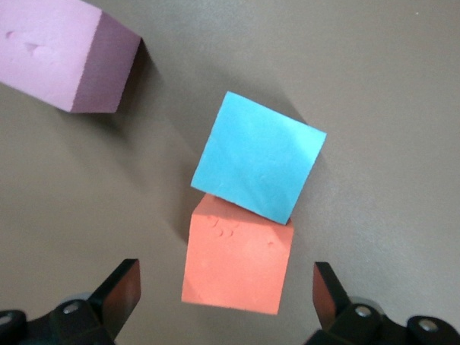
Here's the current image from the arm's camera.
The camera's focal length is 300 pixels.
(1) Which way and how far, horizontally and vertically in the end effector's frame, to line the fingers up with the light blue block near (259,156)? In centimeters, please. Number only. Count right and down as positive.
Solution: (1.8, -6.7)
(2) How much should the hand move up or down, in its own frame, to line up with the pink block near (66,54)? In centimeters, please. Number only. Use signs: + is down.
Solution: -12.4
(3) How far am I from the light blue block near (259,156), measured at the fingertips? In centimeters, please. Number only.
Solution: 7.0
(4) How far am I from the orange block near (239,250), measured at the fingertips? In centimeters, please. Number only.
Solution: 1.9
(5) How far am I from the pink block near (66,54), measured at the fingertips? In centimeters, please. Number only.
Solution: 15.3
